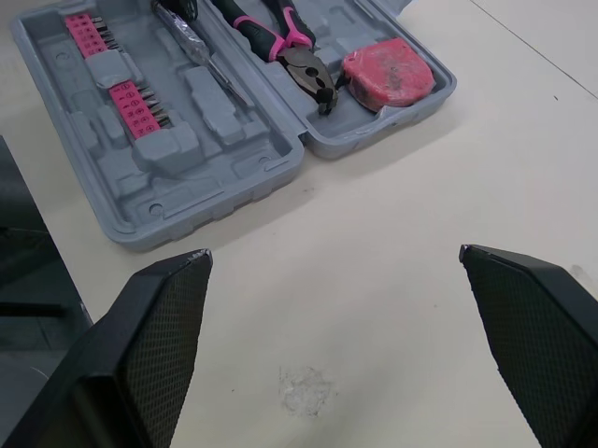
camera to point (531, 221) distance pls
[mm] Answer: approx. 240 mm
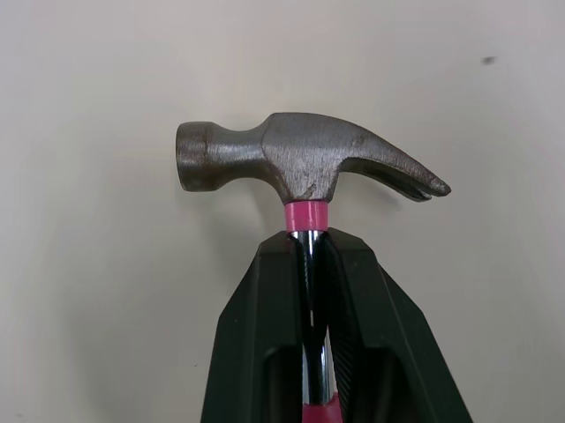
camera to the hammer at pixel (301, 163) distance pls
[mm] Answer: approx. 92 mm
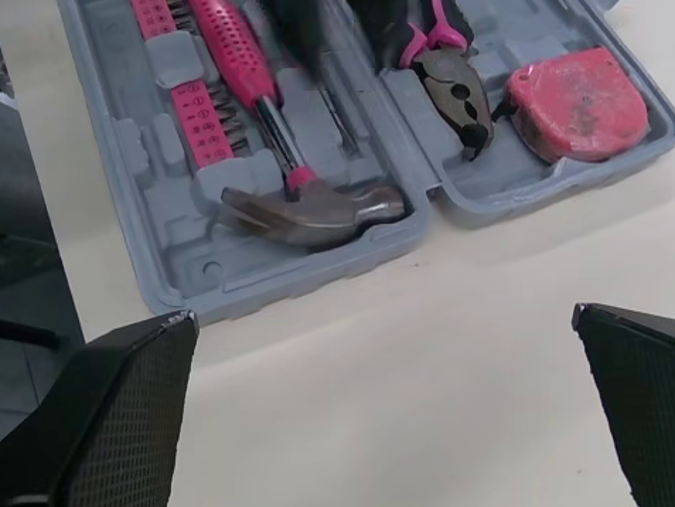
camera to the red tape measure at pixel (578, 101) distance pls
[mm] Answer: approx. 257 mm
